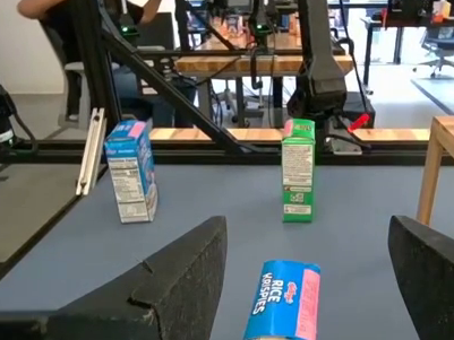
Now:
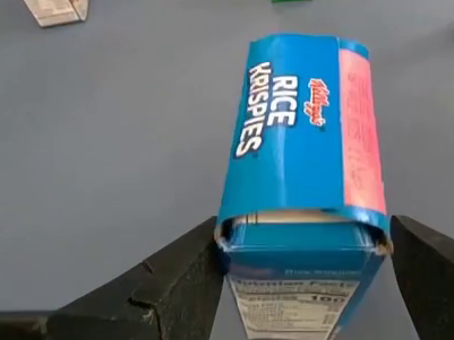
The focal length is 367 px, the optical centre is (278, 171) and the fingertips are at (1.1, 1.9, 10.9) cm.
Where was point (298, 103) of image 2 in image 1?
[282, 292]
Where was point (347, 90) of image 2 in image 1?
[305, 288]
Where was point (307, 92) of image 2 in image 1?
[286, 288]
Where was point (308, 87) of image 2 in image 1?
[287, 286]
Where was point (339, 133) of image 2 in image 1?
[297, 307]
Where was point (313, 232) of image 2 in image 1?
out of view
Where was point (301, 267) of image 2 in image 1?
out of view
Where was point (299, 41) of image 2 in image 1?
[286, 264]
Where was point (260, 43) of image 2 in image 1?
[268, 263]
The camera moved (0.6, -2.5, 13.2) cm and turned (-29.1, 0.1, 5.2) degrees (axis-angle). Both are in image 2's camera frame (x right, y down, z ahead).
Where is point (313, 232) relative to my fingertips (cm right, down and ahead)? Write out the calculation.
Same point in image 1: out of view, so can't triangulate
Depth ≈ 8.3 cm
Right of the camera = (x − centre x) × depth ÷ focal length = (313 − 278) × 8.3 ÷ 367 = 0.8 cm
Down from the camera = (y − centre y) × depth ÷ focal length = (232 − 171) × 8.3 ÷ 367 = 1.4 cm
Offset = (right, down, depth) − fingertips = (0.8, 1.4, 8.3) − (1.1, 1.9, 10.9) = (-0.3, -0.5, -2.6) cm
Would closing now pinch that exact spot? maybe
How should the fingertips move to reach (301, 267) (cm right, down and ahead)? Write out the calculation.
Same point in image 1: out of view, so can't triangulate
Depth ≈ 9.0 cm
Right of the camera = (x − centre x) × depth ÷ focal length = (301 − 278) × 9.0 ÷ 367 = 0.6 cm
Down from the camera = (y − centre y) × depth ÷ focal length = (267 − 171) × 9.0 ÷ 367 = 2.4 cm
Offset = (right, down, depth) − fingertips = (0.6, 2.4, 9.0) − (1.1, 1.9, 10.9) = (-0.5, 0.5, -1.9) cm
Would closing now pinch that exact spot? yes
